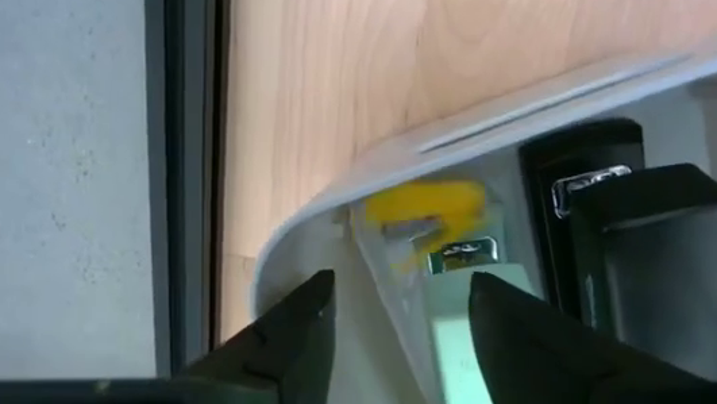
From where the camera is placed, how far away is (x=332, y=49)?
141 mm

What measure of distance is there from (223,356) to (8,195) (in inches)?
6.29

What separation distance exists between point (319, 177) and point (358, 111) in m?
0.027

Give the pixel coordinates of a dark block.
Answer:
(639, 253)

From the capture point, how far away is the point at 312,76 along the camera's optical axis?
0.144m

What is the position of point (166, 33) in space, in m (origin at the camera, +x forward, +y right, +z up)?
(0.130, -0.057, 0.050)

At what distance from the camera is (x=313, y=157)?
153 mm

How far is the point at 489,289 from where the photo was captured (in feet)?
0.305

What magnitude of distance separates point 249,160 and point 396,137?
0.053m

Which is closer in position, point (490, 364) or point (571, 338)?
point (571, 338)

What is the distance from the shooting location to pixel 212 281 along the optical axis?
0.169 m

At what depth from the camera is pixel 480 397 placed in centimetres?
10.8

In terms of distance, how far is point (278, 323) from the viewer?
0.248 ft

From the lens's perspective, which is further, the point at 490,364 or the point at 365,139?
the point at 365,139

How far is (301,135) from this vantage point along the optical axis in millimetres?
151

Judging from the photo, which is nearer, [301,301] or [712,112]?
[301,301]

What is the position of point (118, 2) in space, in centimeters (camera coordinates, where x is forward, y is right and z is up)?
(13.8, -7.6, 6.3)
